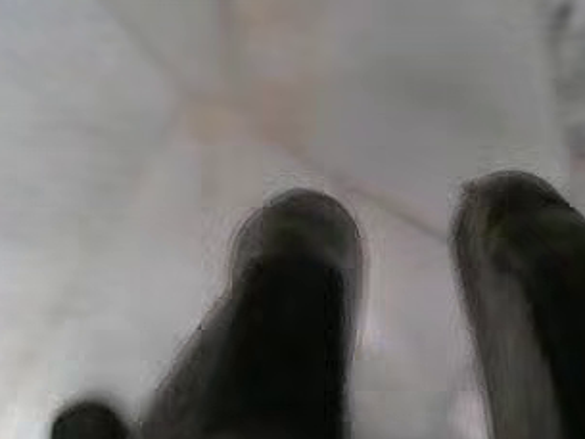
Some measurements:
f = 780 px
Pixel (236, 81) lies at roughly 67.2 cm from the camera.
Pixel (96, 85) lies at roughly 68.8 cm from the camera.
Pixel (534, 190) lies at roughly 9.4 cm from the camera.
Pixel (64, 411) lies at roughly 67.0 cm from the camera.
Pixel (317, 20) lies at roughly 66.8 cm from the camera.
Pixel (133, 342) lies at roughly 66.5 cm from the camera.
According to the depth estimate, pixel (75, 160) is 68.4 cm from the camera.
